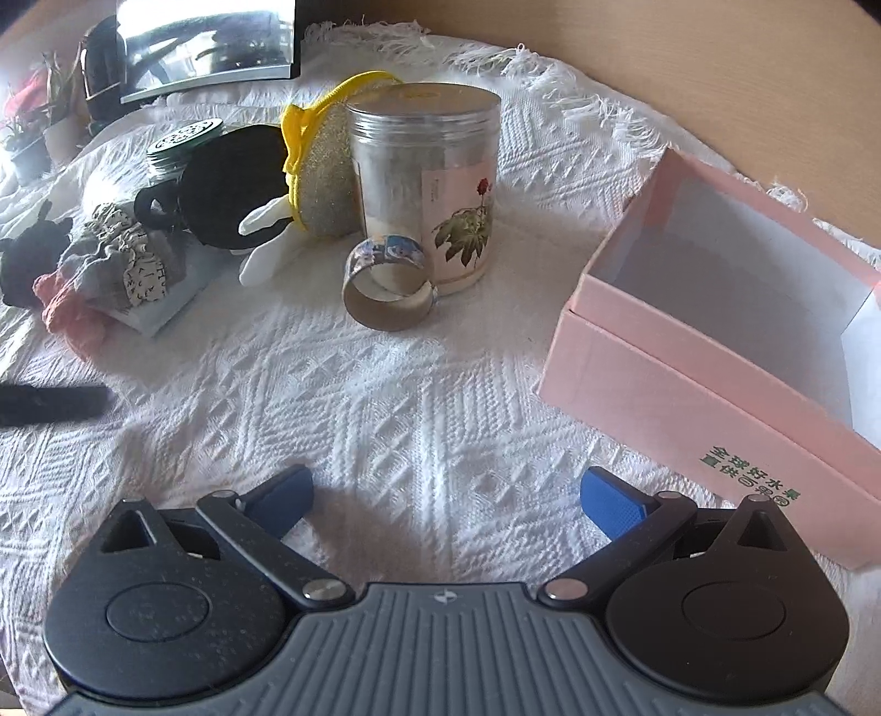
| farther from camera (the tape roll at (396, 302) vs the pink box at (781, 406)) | The tape roll. |
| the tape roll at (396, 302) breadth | 4.0 cm. |
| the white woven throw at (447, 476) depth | 15.2 cm. |
